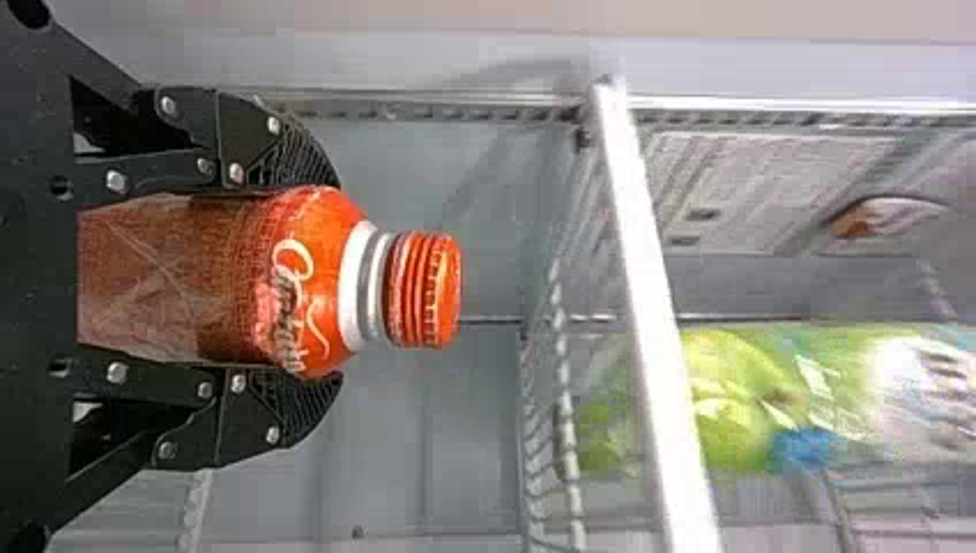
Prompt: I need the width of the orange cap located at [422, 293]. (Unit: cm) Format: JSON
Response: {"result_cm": 2.4}

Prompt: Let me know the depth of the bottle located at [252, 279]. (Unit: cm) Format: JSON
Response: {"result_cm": 13.7}

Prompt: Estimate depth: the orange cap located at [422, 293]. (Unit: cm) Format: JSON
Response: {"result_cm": 15.5}

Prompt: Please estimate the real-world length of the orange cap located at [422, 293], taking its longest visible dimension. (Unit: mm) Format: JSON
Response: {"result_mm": 36}

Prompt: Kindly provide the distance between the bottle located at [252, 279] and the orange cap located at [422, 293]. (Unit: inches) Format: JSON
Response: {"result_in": 1.9}

